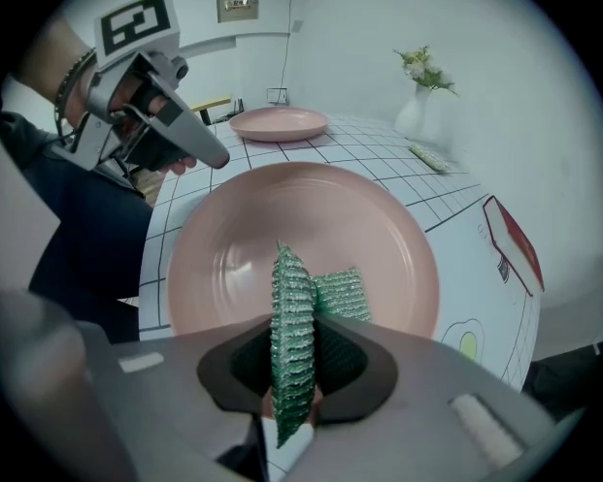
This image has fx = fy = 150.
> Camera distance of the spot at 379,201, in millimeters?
About 169 mm.
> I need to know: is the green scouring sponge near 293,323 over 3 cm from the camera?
Yes.
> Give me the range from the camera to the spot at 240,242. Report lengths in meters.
About 0.145 m.
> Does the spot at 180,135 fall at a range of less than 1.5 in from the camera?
No.
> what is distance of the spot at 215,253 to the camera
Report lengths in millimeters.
About 132 mm.
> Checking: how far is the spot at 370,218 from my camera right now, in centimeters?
About 16.8 cm.
